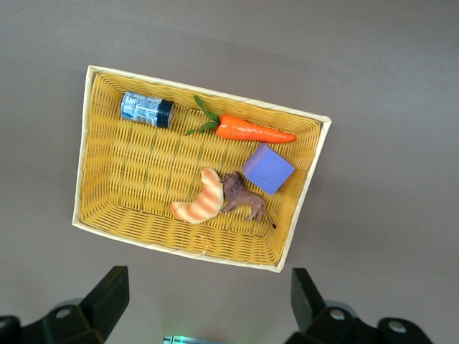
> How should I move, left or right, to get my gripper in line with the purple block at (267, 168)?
right
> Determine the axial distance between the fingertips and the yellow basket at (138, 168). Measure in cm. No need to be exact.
37 cm
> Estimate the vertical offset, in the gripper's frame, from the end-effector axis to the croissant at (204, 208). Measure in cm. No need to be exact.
4 cm down
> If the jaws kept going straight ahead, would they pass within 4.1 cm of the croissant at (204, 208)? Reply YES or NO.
NO
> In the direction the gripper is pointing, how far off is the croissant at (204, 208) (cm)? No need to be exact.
34 cm
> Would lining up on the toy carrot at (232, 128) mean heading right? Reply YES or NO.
YES
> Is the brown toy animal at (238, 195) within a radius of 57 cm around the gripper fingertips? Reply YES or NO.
YES
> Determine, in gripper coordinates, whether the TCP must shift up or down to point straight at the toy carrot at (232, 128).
up
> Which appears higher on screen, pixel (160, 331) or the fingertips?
the fingertips
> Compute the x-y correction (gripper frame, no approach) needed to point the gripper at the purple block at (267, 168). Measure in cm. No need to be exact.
7 cm right / 3 cm up
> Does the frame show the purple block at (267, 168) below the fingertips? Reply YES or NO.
NO
